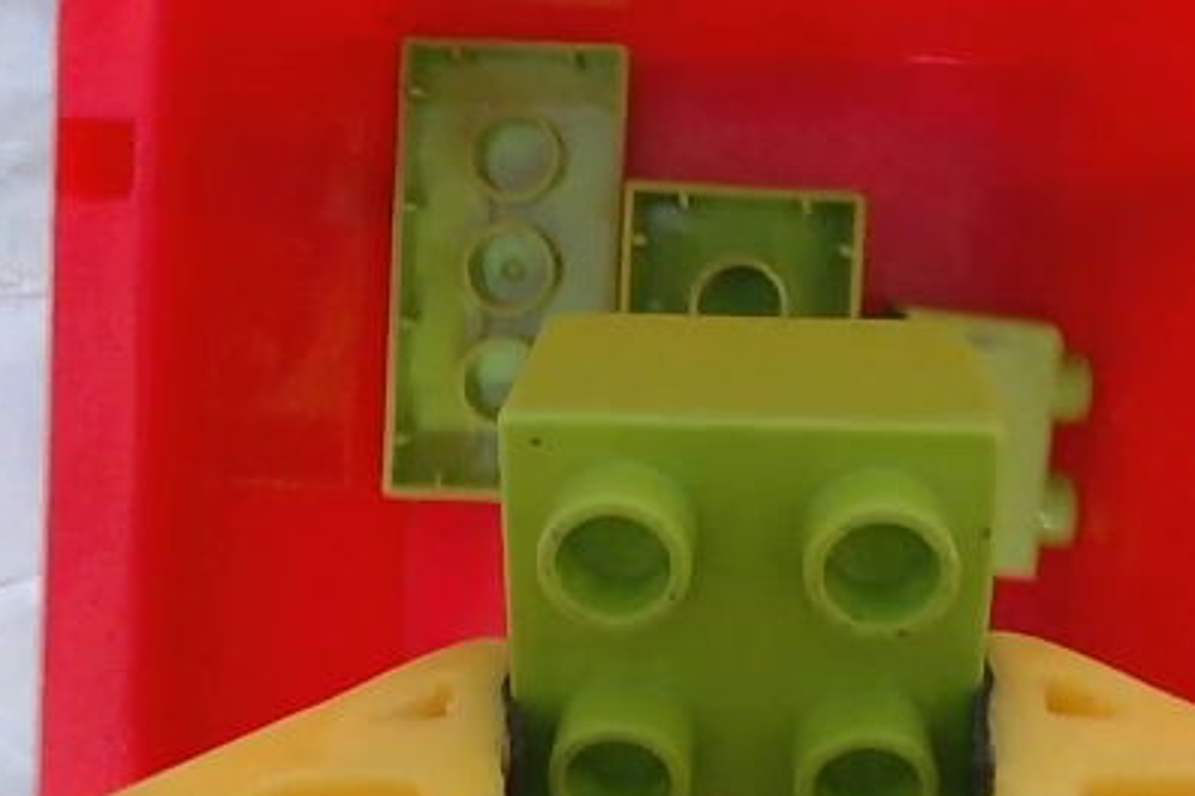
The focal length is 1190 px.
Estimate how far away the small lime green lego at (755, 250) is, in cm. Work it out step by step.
Physical size ≈ 3.1 cm
Edges: (626, 246), (861, 255)
Apparent size = √((861 - 626)² + (255 - 246)²) = 235 px
Distance = focal length · physical size / apparent size = 1190 · 3.1 / 235 = 15.7 cm
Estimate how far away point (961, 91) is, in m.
0.176
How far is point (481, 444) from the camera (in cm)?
16.3
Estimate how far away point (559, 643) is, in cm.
7.3
